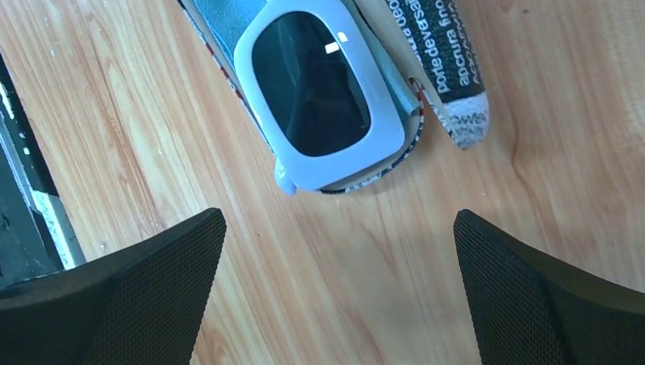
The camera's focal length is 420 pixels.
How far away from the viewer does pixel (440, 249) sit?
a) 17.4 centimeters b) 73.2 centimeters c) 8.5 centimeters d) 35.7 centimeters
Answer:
a
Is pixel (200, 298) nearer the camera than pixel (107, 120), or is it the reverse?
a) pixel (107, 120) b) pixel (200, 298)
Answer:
b
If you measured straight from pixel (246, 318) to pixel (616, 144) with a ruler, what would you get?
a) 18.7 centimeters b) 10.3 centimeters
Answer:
a
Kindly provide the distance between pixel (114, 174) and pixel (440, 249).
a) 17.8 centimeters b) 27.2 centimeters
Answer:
a
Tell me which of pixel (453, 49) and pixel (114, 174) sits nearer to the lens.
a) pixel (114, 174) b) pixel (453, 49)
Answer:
b
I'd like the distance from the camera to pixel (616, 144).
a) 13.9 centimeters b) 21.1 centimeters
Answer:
a
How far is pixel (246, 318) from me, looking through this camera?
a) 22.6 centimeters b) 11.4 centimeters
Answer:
a
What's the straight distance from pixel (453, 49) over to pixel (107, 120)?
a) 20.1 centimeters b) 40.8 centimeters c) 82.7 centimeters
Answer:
a
